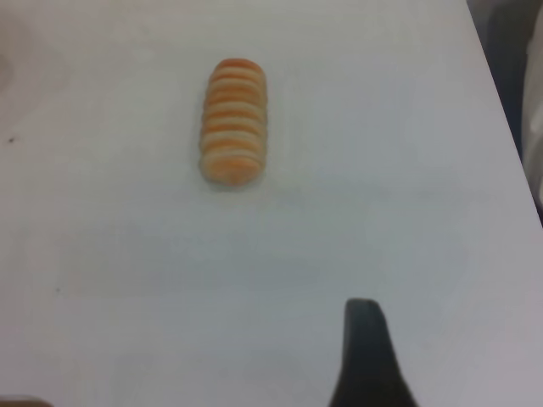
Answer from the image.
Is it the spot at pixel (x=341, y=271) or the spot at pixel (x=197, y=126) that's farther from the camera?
spot at pixel (x=197, y=126)
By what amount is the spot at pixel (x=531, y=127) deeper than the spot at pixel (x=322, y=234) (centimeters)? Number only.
7.3
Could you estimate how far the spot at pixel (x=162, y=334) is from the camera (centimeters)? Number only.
41.9
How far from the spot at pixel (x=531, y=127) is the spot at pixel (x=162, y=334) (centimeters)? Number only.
42.6
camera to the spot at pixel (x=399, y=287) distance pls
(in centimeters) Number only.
44.9
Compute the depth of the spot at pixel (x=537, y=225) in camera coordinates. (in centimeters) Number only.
48.9
